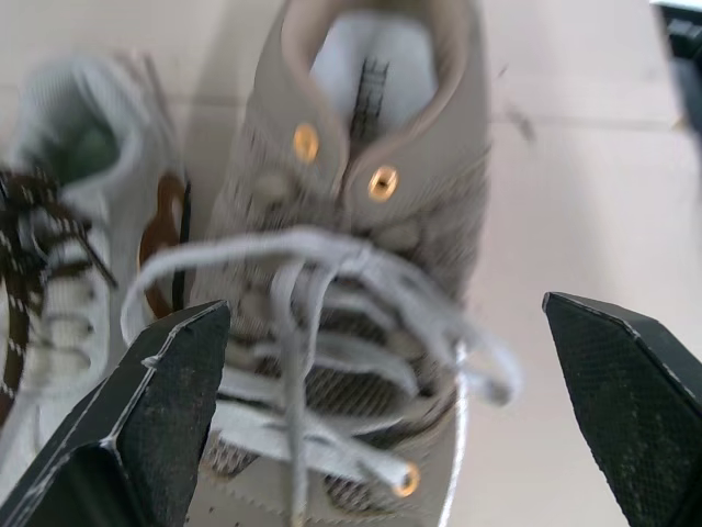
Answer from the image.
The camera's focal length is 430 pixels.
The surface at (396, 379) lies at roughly 0.114m from the camera.
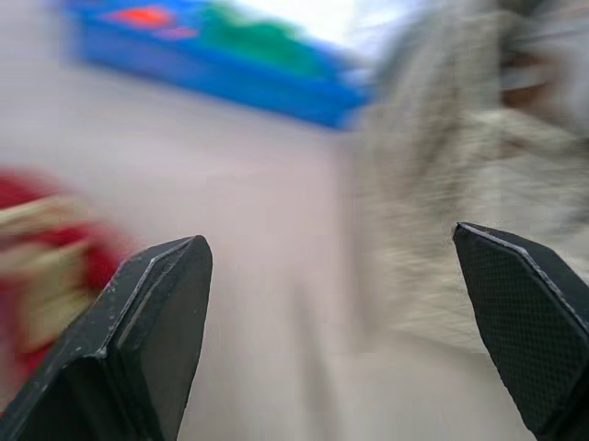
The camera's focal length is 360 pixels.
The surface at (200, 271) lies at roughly 0.088m from the camera.
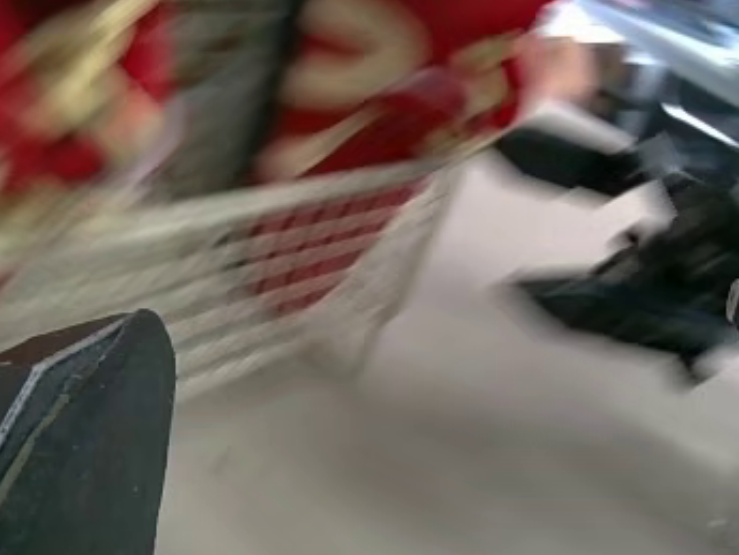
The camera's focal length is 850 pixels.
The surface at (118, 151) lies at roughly 0.172m from the camera.
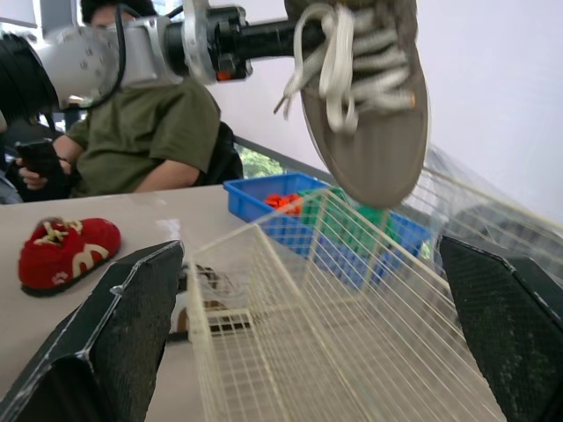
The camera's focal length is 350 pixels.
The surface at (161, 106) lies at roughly 0.903m from the camera.
